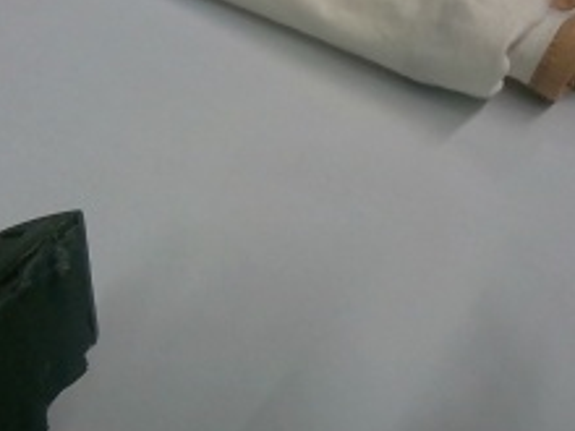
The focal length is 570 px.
**Question:** Can you tell how far the point at [487, 408] is from the camera?
**Answer:** 12.9 centimetres

**Question:** Of the two, the point at [466, 424] and the point at [343, 197], which is closest to the camera?
**Answer:** The point at [466, 424]

**Question:** How far off is the point at [223, 155] from whoever took this picture?
**Answer:** 17.7 centimetres

**Question:** I'm checking: the point at [560, 108] further than 14 centimetres from the camera? True or false?
**Answer:** True

**Question:** Depth to the point at [406, 158], please.
**Answer:** 17.9 centimetres

**Question:** distance from camera to the point at [390, 19]?
**Answer:** 20.1 centimetres

